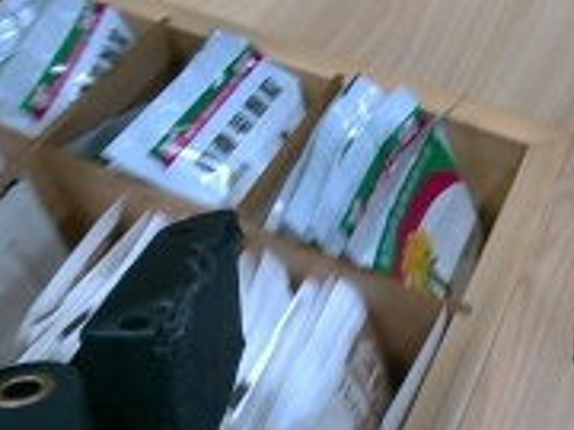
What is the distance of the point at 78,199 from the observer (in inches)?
8.86

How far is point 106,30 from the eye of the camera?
26.1cm

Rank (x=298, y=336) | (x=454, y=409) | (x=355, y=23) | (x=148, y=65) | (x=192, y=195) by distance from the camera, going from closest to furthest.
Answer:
(x=454, y=409), (x=298, y=336), (x=192, y=195), (x=148, y=65), (x=355, y=23)

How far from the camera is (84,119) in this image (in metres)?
0.24

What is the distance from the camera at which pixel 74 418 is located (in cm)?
7.3

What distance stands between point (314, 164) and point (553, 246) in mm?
129

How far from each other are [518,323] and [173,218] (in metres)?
0.14

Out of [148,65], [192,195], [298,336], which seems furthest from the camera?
[148,65]

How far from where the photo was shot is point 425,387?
161 mm

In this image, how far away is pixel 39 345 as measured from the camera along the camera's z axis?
0.18m

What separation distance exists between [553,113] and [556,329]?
0.13 meters

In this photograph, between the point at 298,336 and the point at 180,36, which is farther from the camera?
the point at 180,36

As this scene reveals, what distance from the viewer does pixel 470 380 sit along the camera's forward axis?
0.16 m

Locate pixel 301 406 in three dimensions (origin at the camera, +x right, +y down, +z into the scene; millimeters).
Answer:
(4, 47, 168)

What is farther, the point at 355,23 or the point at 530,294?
the point at 355,23

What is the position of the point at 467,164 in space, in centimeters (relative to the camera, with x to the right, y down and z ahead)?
(6.1, -1.7, 23.0)

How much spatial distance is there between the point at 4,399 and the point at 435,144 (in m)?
0.17

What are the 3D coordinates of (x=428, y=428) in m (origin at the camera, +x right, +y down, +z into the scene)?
(0.033, 0.050, 0.155)

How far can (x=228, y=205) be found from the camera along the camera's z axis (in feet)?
0.70

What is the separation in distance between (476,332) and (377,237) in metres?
0.04

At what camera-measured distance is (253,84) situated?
23.8 cm

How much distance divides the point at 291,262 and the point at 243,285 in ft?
0.05

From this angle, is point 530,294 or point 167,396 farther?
point 530,294
